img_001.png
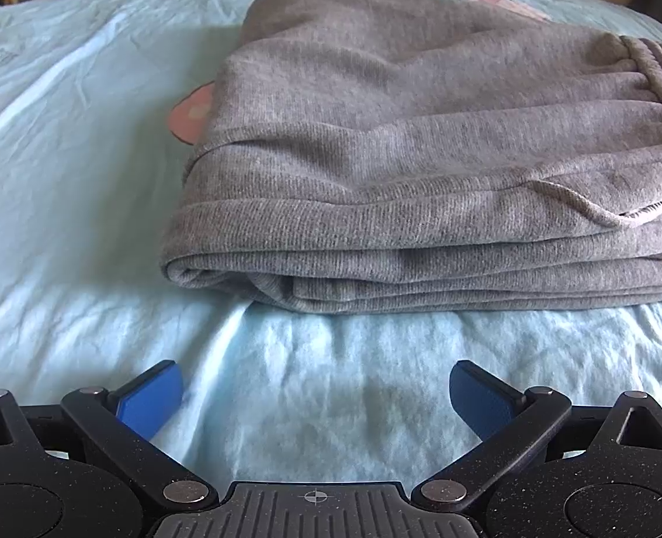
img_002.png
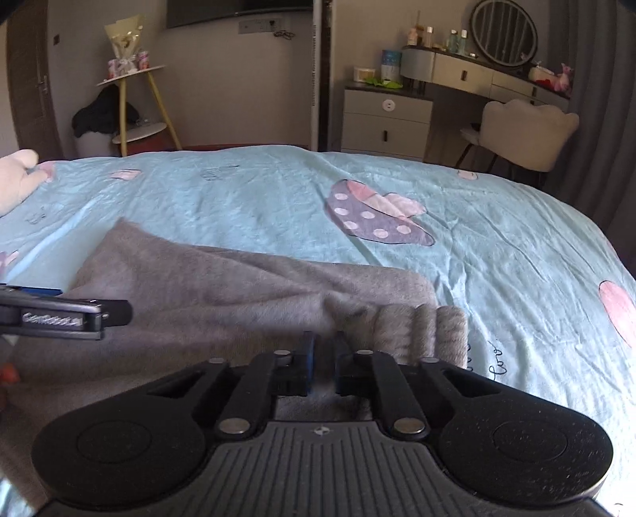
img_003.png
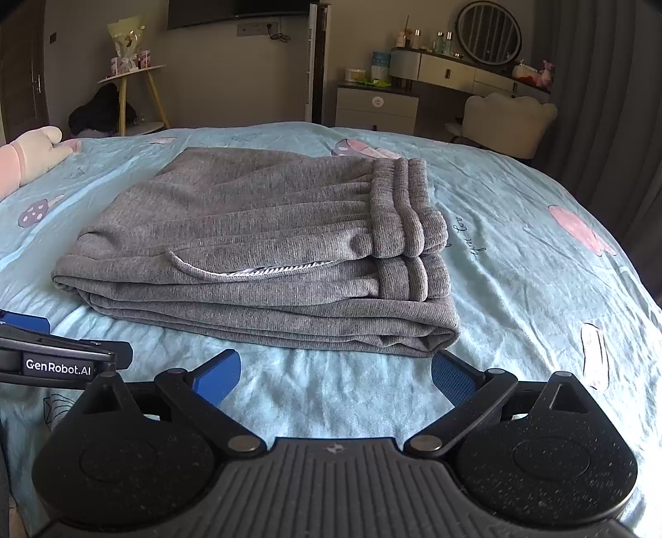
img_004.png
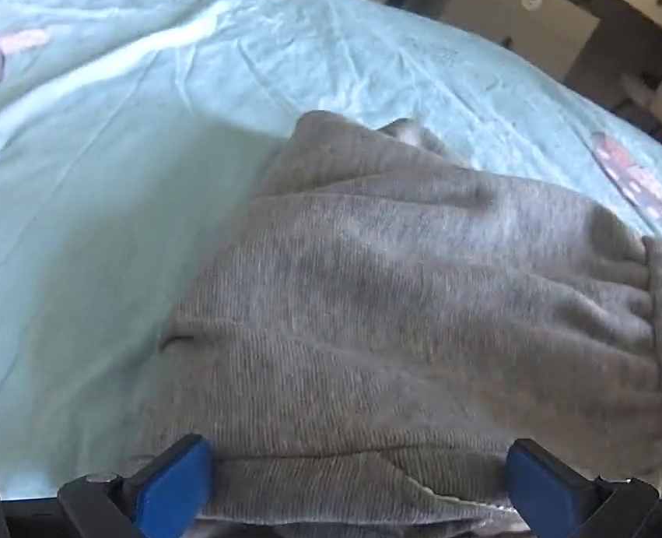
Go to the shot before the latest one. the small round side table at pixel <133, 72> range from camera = 118 cm.
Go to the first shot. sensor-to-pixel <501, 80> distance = 23 cm.
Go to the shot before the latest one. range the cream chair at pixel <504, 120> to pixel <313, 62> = 98 cm.
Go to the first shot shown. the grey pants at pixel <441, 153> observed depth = 17 cm.
